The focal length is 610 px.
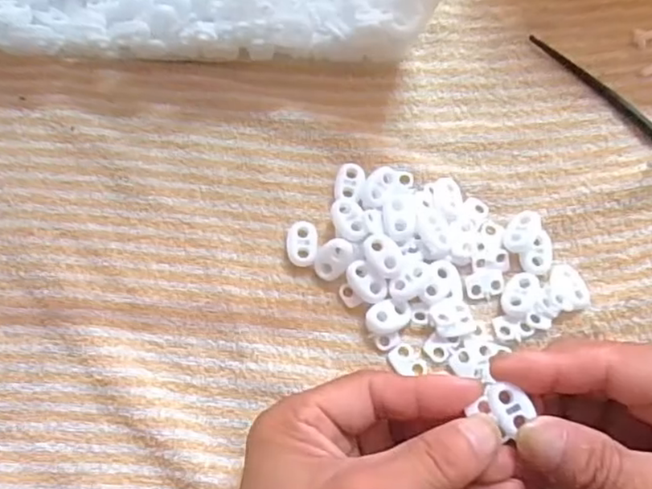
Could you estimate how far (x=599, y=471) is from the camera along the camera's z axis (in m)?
0.22

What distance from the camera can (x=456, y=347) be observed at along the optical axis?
29.2cm

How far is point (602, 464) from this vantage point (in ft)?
0.72

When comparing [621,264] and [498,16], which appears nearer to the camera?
[621,264]

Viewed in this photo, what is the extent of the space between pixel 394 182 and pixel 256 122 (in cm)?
7.9

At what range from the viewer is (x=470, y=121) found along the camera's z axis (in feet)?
1.07

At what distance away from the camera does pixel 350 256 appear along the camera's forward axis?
29.4 cm

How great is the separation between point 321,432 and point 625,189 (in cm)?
20.2

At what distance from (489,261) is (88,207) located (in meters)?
0.20

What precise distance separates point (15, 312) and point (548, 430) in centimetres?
24.0

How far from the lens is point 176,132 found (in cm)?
31.8

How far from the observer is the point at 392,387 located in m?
0.24

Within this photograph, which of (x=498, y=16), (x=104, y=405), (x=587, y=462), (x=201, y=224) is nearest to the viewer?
(x=587, y=462)

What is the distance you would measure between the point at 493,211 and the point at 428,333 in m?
0.07

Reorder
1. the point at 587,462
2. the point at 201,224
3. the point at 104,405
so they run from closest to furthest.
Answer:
the point at 587,462
the point at 104,405
the point at 201,224

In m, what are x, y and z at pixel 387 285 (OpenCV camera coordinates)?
(0.029, 0.020, 0.292)

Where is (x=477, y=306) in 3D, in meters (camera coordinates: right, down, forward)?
(0.073, 0.030, 0.301)

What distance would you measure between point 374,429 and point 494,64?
20.7 cm

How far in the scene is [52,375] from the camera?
0.28m

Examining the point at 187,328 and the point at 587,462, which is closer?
the point at 587,462

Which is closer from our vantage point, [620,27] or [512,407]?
[512,407]

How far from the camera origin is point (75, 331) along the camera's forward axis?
284mm

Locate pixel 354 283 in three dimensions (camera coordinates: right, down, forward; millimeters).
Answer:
(14, 19, 292)
